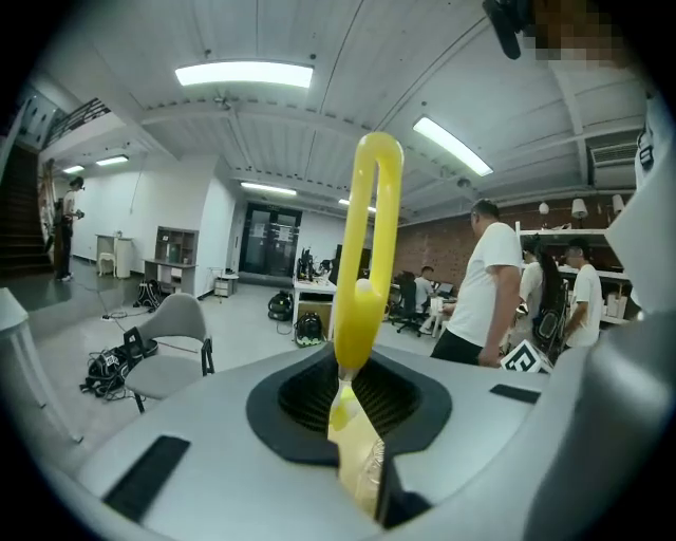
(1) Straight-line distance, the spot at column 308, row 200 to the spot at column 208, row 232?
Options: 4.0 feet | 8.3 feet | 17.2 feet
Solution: 8.3 feet
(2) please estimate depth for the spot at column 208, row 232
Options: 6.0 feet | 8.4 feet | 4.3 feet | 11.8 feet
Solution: 8.4 feet
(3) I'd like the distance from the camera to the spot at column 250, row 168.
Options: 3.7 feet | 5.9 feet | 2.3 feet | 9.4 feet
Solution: 9.4 feet
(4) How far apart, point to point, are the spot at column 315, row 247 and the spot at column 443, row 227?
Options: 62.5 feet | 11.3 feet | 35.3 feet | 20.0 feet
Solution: 11.3 feet
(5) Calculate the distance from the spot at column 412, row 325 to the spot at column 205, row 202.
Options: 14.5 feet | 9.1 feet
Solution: 14.5 feet
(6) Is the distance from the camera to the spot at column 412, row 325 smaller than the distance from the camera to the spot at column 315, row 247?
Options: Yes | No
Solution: Yes
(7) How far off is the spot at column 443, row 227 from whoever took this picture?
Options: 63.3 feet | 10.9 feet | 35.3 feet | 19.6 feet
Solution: 10.9 feet
